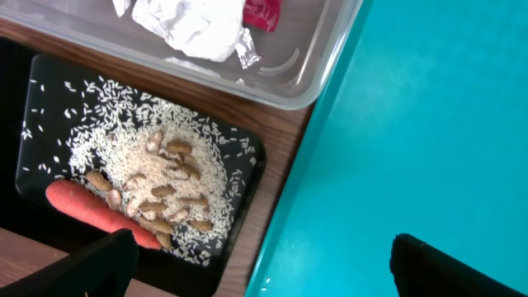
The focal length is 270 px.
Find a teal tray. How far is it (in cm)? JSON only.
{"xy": [411, 163], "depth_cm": 25.9}
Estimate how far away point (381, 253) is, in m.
0.28
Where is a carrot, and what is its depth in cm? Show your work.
Position in the image: (70, 197)
Edges: (48, 187), (158, 242)
Apparent size = √((158 - 48)² + (242 - 187)²) = 123 px
True size ≈ 12.8 cm
Depth = focal length × true size / apparent size = 270 × 12.8 / 123 = 28.1 cm
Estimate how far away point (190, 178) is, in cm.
27.1
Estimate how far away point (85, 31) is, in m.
0.25
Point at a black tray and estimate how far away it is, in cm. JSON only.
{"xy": [186, 279], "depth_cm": 29.4}
